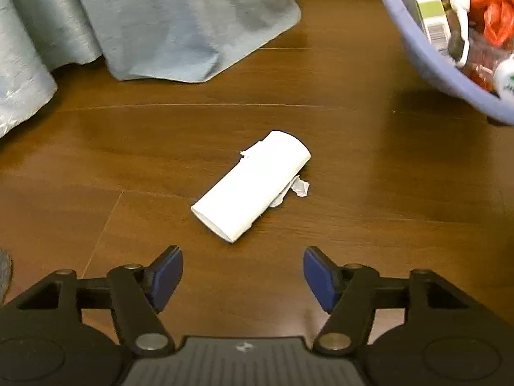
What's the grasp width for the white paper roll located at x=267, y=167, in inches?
1.7

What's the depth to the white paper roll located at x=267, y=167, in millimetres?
267

